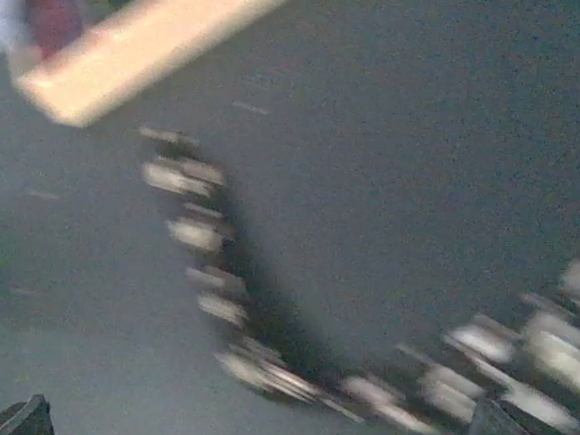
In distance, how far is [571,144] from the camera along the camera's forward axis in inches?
12.21

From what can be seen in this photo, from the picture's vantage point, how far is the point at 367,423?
0.272 metres

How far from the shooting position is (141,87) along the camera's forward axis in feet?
1.531

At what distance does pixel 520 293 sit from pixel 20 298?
13.98 inches

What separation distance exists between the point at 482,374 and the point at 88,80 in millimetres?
391

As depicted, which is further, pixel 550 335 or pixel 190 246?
pixel 190 246

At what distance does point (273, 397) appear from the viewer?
0.294 meters

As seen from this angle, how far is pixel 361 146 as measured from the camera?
14.02 inches

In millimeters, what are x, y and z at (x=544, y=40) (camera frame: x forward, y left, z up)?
(349, -161, 112)

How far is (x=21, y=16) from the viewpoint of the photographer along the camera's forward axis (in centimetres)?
45.2

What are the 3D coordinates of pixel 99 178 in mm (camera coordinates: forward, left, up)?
(429, 160, 33)

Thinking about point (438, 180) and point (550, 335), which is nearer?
point (550, 335)

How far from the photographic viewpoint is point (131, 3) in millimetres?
444

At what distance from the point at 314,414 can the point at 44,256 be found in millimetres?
259

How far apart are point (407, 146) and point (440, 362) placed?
0.456ft

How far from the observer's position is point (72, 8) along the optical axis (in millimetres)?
442

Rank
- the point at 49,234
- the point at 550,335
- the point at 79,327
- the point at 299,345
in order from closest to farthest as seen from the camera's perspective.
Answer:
the point at 550,335 < the point at 299,345 < the point at 79,327 < the point at 49,234

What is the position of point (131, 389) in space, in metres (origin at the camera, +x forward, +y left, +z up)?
(0.325, 0.103, -0.112)

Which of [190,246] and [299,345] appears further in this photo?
[190,246]

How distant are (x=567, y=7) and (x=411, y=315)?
0.749 ft

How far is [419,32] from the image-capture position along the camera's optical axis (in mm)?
387

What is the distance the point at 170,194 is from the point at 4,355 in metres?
0.177

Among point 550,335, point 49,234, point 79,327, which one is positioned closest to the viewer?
point 550,335
